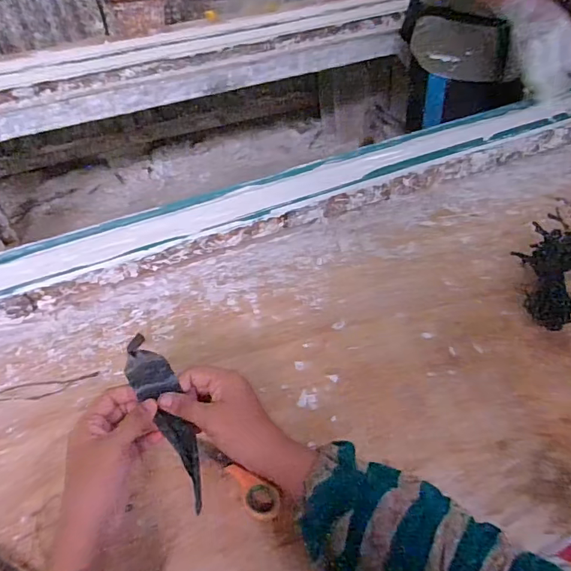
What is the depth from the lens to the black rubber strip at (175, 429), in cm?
41.1
